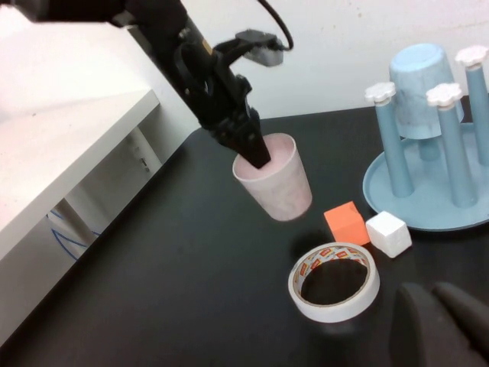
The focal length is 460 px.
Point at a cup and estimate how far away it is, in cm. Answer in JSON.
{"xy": [276, 182], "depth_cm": 49.2}
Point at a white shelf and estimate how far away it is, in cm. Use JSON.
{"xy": [69, 153], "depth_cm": 88.7}
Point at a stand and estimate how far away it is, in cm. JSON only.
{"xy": [397, 208], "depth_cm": 50.0}
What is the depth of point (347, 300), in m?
0.416
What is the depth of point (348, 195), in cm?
56.7
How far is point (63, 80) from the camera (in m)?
1.114
